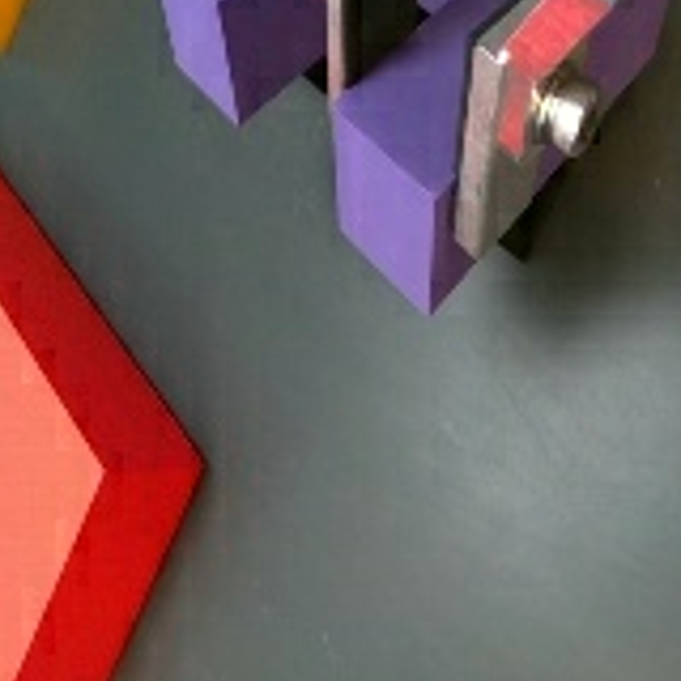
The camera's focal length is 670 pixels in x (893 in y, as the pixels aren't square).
<question>Give me the range from the camera to point <134, 376>.</question>
<answer>28.8 centimetres.</answer>
<question>Looking from the camera, how much further away is point <457, 649> than point <219, 70>?</question>
<answer>3.2 centimetres.</answer>
<question>Distance of point <504, 61> from the lens?</question>
<answer>10.9 centimetres.</answer>
<question>Range to point <87, 640>?</question>
<answer>26.8 centimetres.</answer>
